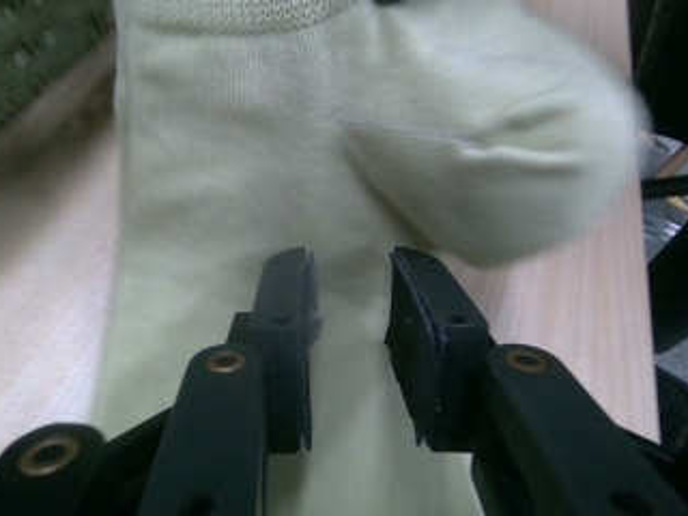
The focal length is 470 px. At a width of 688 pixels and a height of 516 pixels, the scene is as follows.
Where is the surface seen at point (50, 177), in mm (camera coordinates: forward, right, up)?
(115, -77, 21)

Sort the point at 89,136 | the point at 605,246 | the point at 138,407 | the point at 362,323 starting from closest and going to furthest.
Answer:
the point at 138,407 < the point at 362,323 < the point at 89,136 < the point at 605,246

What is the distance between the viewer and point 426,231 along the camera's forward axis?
0.122m

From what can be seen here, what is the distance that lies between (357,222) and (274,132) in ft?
0.098

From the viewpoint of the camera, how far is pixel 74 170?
0.119m

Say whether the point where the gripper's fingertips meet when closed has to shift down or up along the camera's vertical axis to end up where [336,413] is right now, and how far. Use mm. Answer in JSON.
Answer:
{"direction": "down", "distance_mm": 25}

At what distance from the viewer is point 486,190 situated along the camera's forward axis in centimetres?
10.6

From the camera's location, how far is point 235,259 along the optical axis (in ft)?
0.333

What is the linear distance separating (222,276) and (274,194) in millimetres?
24

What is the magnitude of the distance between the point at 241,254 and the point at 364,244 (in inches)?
1.22

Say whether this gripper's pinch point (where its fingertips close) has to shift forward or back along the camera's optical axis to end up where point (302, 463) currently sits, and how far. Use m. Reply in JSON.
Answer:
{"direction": "back", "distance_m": 0.026}

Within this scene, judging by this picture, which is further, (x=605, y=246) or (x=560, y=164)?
(x=605, y=246)

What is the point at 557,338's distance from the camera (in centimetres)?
14.3

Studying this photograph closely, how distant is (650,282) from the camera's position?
0.354 m

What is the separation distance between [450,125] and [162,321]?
7.4cm

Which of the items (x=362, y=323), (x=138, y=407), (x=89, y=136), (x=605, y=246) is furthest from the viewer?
(x=605, y=246)

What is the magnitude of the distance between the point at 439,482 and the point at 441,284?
0.136 ft

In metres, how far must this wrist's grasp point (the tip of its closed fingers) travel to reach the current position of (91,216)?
0.067

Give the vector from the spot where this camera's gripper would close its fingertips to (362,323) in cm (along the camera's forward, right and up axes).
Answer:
(-0.8, 0.3, -0.8)

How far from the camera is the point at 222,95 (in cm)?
10.7

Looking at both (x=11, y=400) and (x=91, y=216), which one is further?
(x=91, y=216)

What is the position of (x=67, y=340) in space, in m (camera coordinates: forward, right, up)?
(0.098, -0.061, -0.018)

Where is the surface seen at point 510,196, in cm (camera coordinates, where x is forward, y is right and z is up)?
(10.6, 3.6, 1.4)

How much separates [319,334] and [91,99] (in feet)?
0.325

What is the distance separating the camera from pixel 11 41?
0.108 m

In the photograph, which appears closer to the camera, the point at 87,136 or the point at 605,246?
the point at 87,136

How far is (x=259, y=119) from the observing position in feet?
0.357
